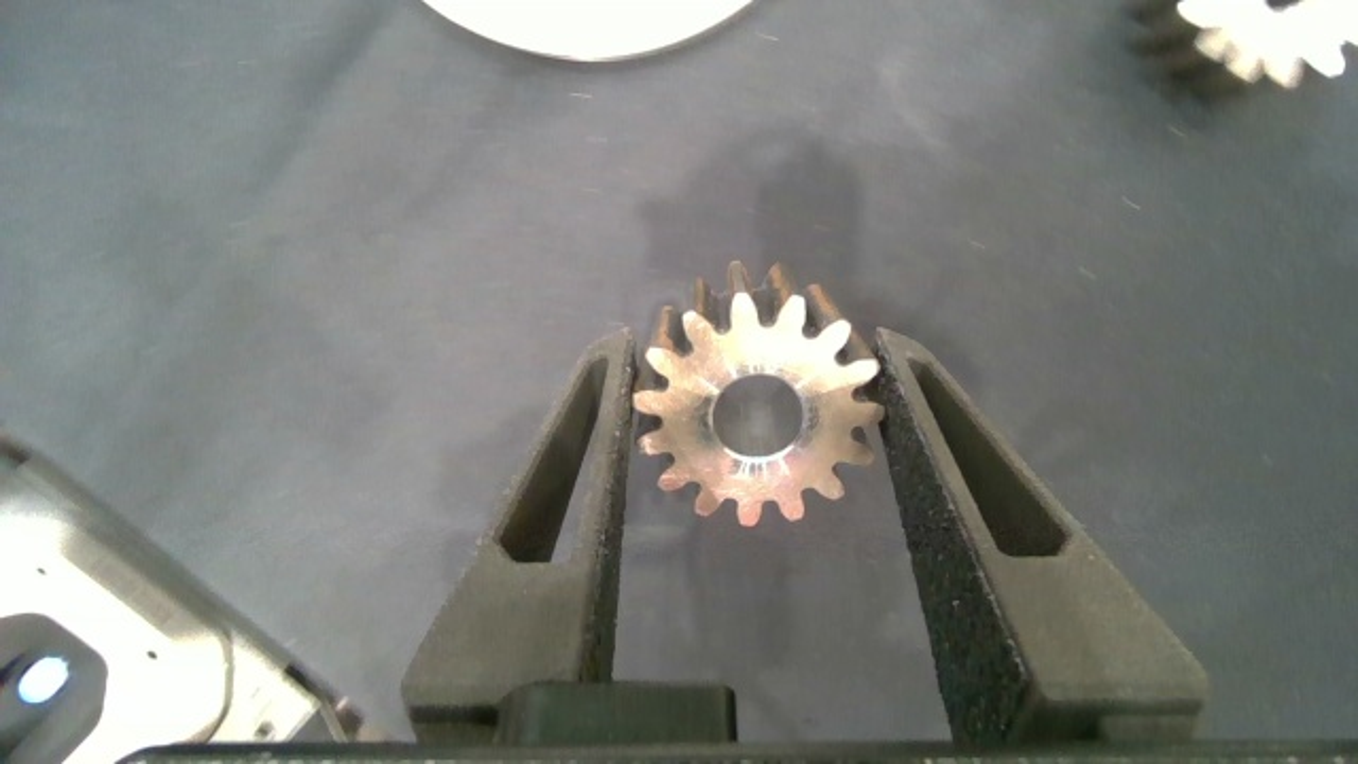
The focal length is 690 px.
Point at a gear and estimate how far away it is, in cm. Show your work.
Pixel: (760, 349)
Endpoints: (734, 501), (790, 278)
Size in pixels = √((790 - 734)² + (501 - 278)²) = 230 px
True size ≈ 3.8 cm
Depth = focal length × true size / size in pixels = 690 × 3.8 / 230 = 11.4 cm
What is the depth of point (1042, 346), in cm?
19.0
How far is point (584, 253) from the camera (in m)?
0.200
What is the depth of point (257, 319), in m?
0.218
